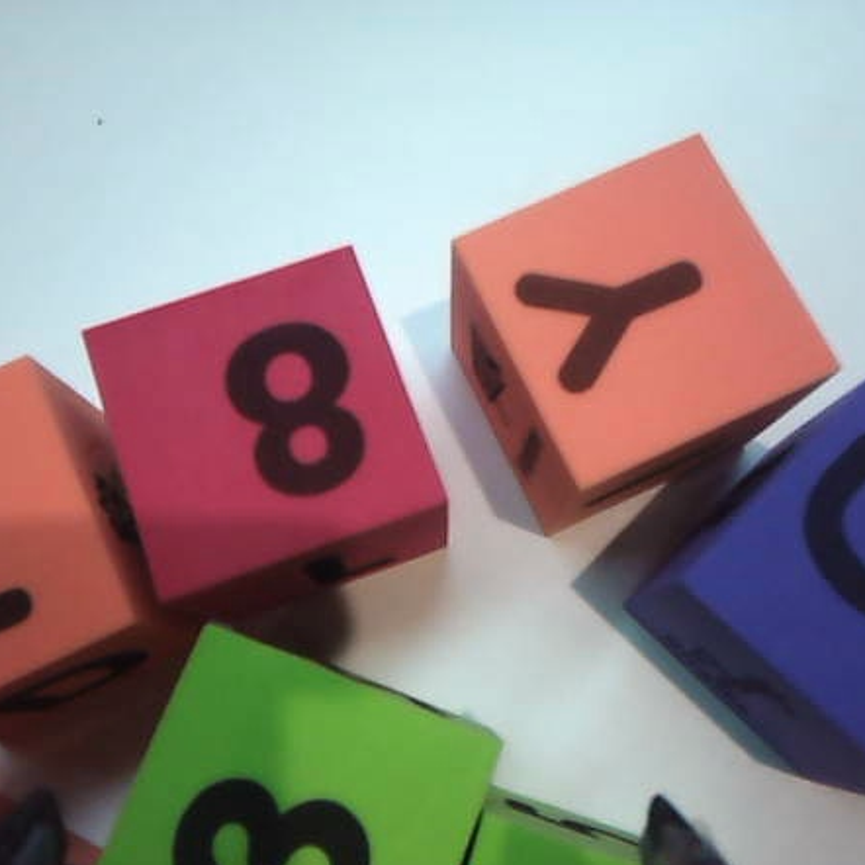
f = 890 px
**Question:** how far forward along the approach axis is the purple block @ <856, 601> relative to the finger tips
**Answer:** Approx. 4.9 centimeters

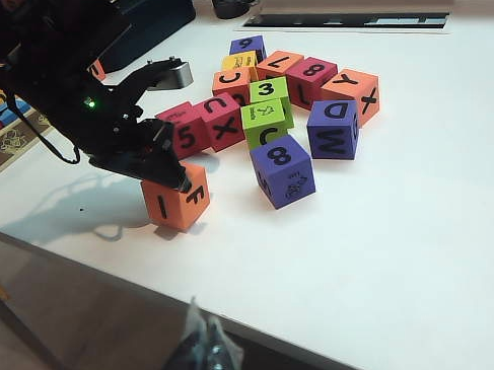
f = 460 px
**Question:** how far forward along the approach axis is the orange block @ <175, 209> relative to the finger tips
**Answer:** Approx. 31.5 centimeters

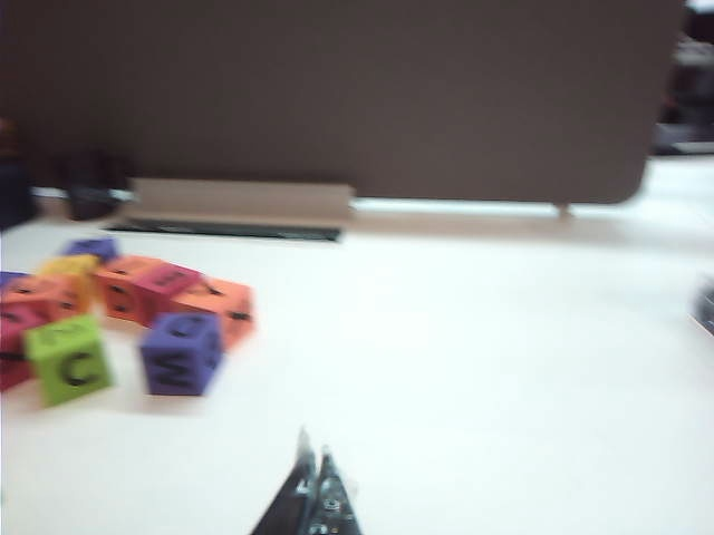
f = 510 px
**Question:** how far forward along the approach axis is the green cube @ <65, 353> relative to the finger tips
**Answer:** Approx. 23.9 centimeters

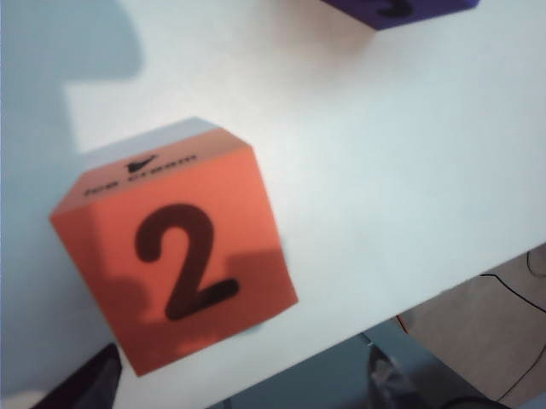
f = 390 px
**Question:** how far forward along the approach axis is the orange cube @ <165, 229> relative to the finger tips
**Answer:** Approx. 1.7 centimeters

